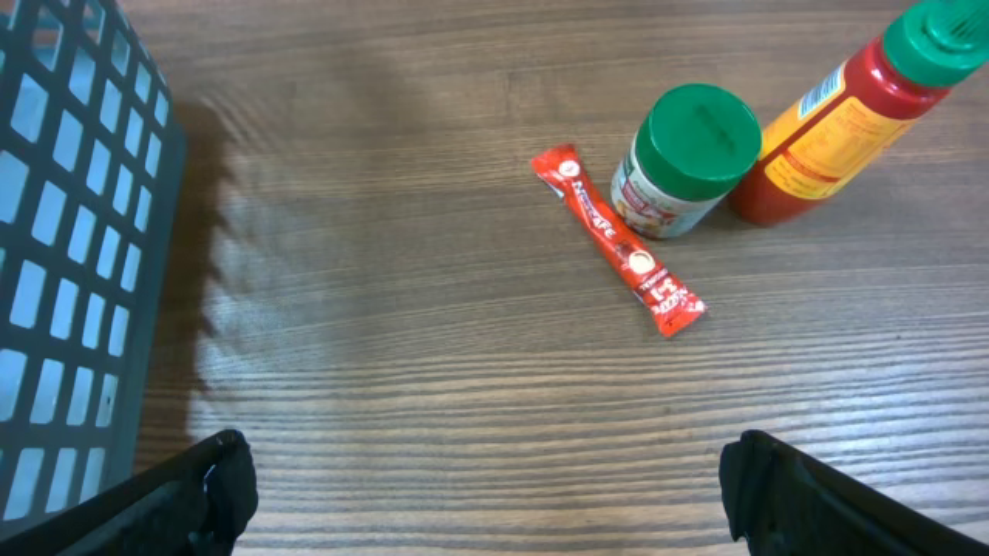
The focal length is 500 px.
Toward the green cap at pixel <699, 141>: must the basket at pixel <90, 133> shift left or right in the frame?
=> Right
I'm trying to figure out the layout here. Is the bottle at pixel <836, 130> on the left or the right of the basket at pixel <90, 133> in the photo?
=> Right
Given a maximum jaw aperture of 3 cm, is the green cap at pixel <699, 141> narrow enough to be grasped between the jaws? Return a boolean.
=> False
